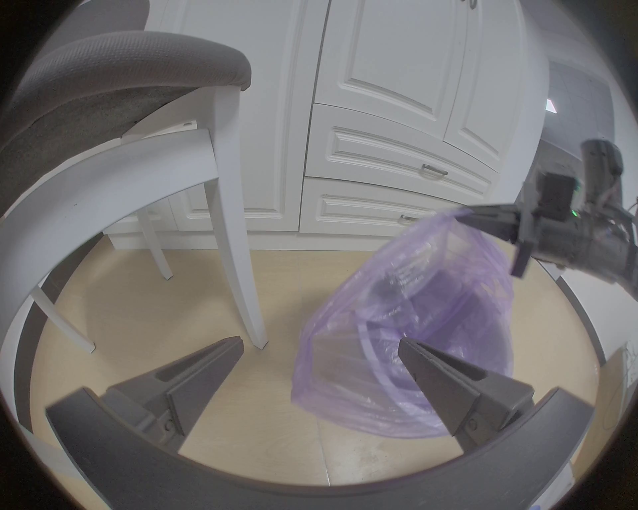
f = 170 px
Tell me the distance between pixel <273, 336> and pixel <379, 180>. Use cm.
It's about 50.0 centimeters.
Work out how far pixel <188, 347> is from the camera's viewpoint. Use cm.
The camera is 29.9 centimeters from pixel <188, 347>.
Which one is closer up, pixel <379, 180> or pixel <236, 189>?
I'd say pixel <236, 189>.
